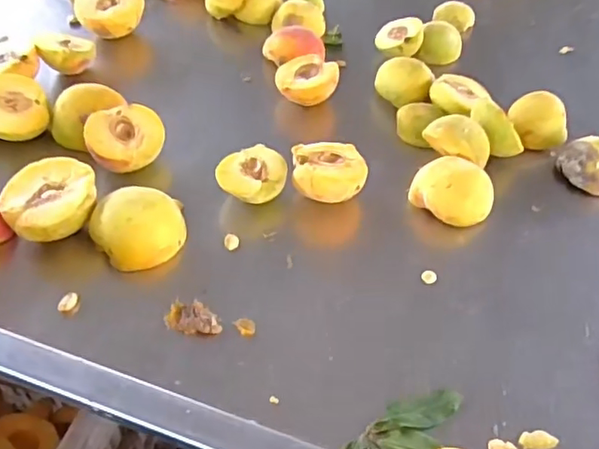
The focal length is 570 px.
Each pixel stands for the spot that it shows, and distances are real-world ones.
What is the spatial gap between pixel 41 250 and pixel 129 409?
21.3cm

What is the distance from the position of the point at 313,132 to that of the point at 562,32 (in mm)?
408

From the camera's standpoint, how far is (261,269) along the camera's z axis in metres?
0.44

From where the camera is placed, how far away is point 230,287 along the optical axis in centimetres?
42.8

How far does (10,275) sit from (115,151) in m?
0.13

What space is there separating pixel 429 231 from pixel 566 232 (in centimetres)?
12.0

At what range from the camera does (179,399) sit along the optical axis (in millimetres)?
308

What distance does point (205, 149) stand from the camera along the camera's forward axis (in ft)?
1.77

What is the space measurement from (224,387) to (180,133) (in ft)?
0.88

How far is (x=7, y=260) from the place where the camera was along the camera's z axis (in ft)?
1.49

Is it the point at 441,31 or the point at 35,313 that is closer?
the point at 35,313

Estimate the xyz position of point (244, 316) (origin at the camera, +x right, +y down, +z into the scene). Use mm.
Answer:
(-39, 66, 409)

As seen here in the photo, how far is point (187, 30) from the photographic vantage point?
73.4cm

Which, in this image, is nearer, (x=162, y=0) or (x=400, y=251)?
(x=400, y=251)

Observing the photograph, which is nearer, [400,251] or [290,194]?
[400,251]

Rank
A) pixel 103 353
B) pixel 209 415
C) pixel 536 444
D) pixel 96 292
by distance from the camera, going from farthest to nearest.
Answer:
pixel 96 292
pixel 103 353
pixel 536 444
pixel 209 415

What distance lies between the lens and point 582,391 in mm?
374

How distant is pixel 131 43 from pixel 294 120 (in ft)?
0.82

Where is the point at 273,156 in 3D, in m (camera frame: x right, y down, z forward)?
(-0.022, -0.059, 0.491)

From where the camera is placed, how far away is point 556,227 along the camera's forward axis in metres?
0.48

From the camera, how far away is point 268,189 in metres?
0.47

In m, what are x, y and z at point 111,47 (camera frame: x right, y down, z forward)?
(-0.223, -0.210, 0.689)

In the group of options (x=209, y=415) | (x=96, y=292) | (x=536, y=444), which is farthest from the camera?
(x=96, y=292)
